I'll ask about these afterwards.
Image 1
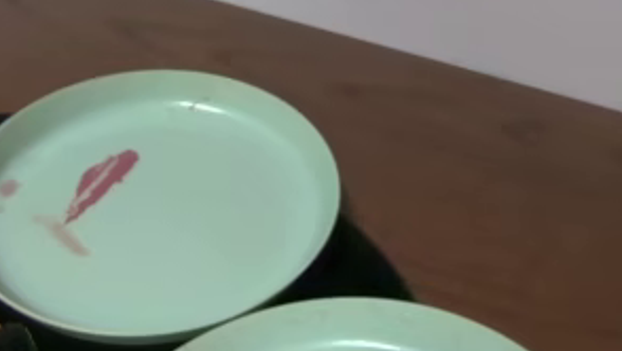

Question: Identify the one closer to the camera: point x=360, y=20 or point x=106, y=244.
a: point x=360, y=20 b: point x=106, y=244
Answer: b

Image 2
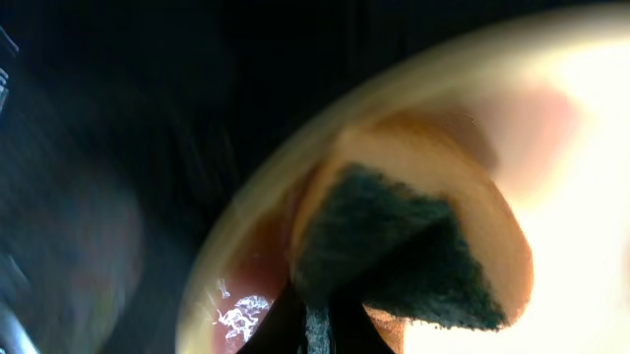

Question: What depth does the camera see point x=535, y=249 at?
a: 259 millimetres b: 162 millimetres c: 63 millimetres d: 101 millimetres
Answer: d

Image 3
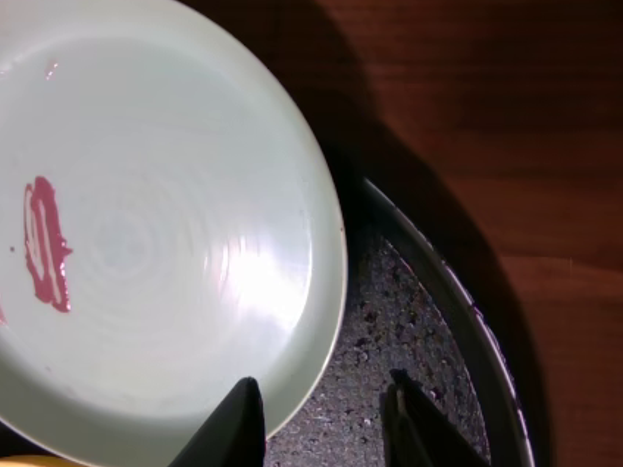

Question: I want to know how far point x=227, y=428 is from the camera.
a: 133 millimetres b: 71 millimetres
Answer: b

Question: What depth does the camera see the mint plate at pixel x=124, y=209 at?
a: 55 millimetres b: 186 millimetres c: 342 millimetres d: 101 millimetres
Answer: b

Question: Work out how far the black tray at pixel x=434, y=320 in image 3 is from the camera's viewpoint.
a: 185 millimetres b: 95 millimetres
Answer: a

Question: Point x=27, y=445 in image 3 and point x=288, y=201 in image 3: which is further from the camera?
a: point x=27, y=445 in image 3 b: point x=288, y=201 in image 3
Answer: a

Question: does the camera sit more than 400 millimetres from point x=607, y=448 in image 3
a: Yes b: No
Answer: b

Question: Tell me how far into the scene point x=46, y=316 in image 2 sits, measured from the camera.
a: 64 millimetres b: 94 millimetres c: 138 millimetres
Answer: b

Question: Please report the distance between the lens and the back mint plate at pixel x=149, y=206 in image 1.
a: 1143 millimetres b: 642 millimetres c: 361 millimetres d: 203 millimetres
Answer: c

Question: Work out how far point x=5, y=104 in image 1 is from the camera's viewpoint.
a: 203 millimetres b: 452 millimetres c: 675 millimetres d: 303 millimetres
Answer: b

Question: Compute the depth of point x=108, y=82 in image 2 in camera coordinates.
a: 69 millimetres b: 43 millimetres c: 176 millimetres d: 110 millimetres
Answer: a

